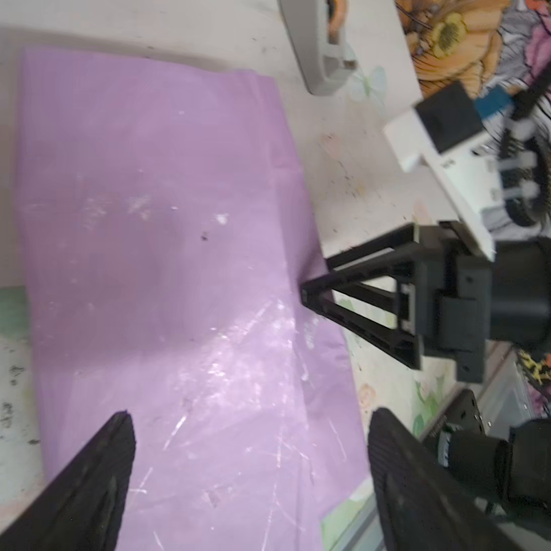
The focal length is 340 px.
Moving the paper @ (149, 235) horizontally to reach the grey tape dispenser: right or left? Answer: Right.
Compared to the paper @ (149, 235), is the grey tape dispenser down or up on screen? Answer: Up.
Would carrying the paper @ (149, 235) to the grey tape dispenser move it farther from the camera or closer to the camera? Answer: Farther.
